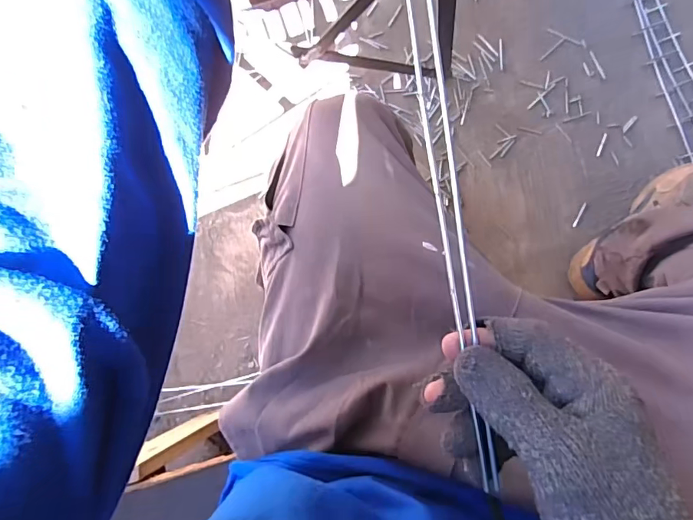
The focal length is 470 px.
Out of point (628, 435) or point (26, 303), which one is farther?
point (628, 435)

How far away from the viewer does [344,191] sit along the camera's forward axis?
17.01 inches

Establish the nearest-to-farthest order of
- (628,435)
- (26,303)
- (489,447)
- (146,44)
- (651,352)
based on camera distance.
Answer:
(26,303) → (146,44) → (628,435) → (489,447) → (651,352)

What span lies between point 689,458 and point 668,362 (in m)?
0.06

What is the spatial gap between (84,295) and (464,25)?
819mm

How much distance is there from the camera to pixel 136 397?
0.586 feet

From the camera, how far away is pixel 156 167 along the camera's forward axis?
19.0cm

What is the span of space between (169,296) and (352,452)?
0.22m

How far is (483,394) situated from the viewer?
0.776 ft

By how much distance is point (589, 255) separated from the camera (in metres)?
0.71

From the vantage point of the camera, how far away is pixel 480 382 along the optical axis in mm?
238

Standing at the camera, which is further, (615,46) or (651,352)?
(615,46)

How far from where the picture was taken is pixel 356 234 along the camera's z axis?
0.42 meters

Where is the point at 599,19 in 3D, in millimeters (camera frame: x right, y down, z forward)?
(431, -409, 752)

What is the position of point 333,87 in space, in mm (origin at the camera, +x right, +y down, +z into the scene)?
(-23, -316, 834)

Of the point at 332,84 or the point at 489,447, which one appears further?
the point at 332,84

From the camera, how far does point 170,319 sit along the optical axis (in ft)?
0.66

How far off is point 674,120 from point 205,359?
0.90m

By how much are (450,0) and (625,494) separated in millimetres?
515

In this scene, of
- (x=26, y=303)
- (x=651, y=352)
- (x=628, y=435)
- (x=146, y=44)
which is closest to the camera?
(x=26, y=303)

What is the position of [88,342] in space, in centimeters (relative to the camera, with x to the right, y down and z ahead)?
(-7.7, 2.4, 14.6)

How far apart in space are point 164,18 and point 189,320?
73.5 centimetres

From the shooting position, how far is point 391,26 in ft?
2.66
